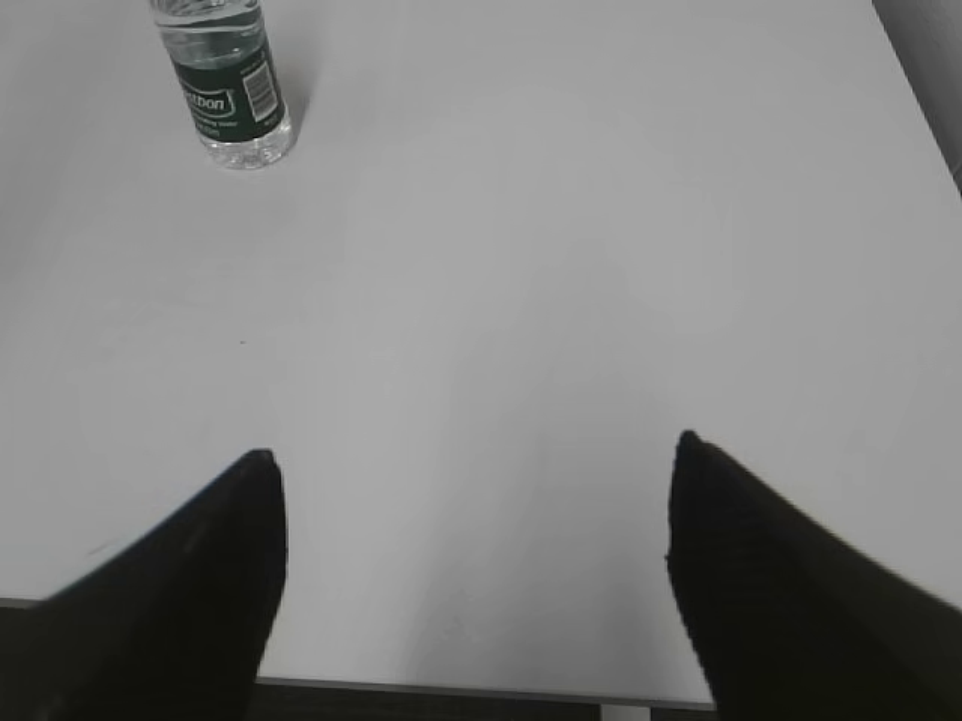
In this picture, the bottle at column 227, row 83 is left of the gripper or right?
left
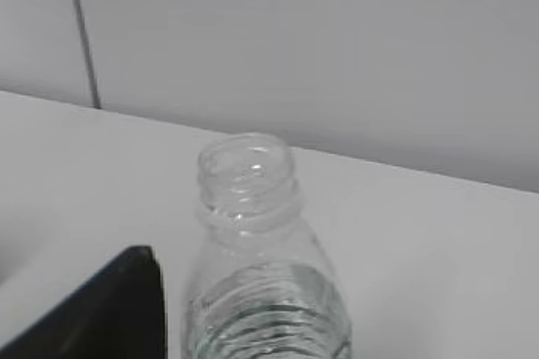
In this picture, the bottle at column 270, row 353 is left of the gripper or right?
left
